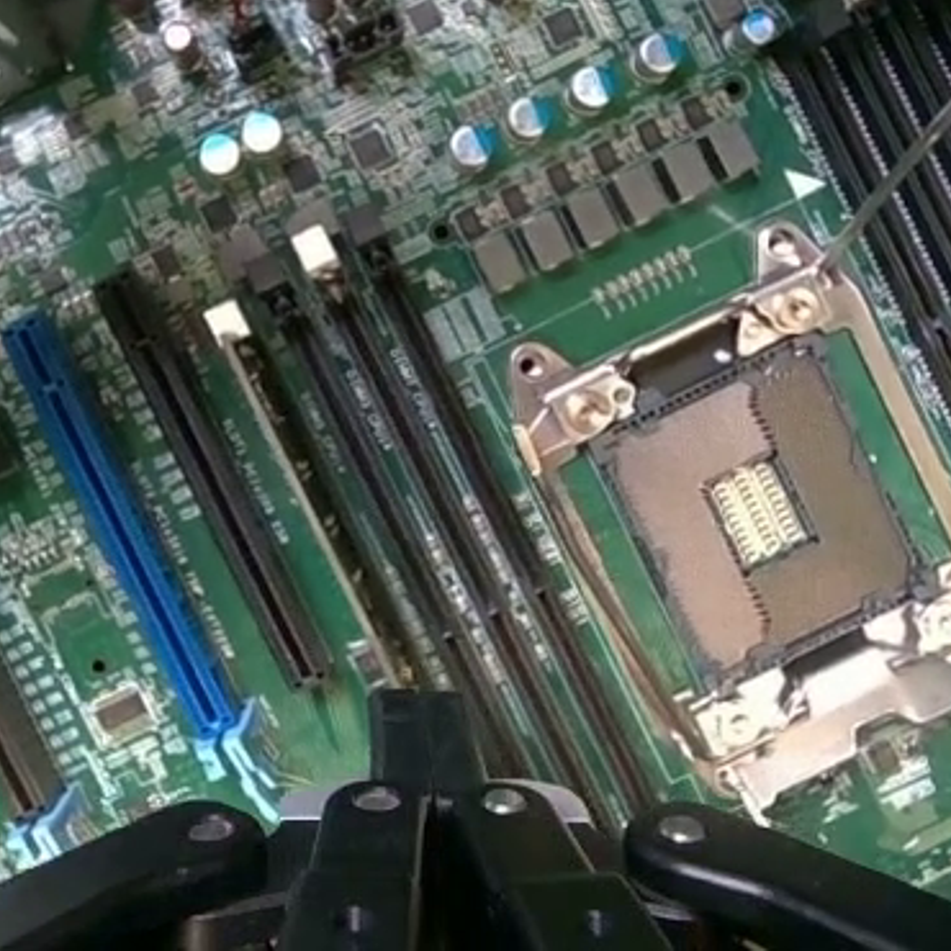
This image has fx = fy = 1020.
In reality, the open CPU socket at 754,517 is 78 mm wide.
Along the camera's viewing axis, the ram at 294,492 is 207 mm out.
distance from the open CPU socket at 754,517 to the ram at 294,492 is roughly 94 mm
